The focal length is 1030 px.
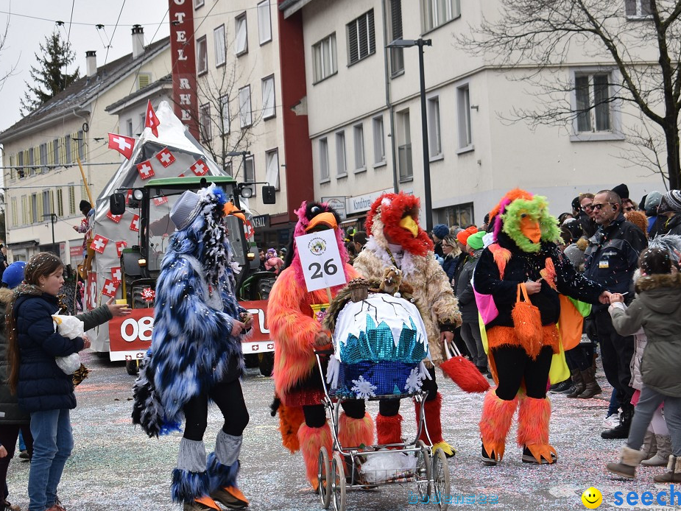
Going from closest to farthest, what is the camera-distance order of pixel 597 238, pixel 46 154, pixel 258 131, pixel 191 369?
pixel 191 369
pixel 597 238
pixel 258 131
pixel 46 154

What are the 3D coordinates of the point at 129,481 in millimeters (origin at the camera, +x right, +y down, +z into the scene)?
(-1621, 1731, 7901)

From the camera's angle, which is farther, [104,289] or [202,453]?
[104,289]

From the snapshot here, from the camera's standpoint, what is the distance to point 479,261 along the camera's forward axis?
7978 mm

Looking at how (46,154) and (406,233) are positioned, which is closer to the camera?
(406,233)

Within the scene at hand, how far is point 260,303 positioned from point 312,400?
7.44 meters

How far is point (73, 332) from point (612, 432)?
15.3ft

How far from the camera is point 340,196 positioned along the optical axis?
34.3 meters

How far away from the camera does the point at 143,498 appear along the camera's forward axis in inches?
285

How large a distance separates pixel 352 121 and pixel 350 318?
26.9 meters

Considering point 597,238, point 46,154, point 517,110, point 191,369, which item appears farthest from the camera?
point 46,154

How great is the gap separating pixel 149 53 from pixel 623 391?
47189mm

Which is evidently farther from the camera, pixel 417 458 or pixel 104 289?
pixel 104 289

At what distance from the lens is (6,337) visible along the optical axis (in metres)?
6.76

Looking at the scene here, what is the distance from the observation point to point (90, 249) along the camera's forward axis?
18376mm

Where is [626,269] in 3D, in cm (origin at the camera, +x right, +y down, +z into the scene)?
(253, 13, 907)

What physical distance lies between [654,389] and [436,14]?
21170 millimetres

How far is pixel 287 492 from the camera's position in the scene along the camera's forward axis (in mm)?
7223

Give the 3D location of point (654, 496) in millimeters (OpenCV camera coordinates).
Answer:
(1993, 1529, 6482)

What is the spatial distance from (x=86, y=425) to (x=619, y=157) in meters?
17.0

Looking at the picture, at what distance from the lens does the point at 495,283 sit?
781 centimetres

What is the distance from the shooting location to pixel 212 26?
4204cm

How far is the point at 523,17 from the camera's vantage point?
23.1m
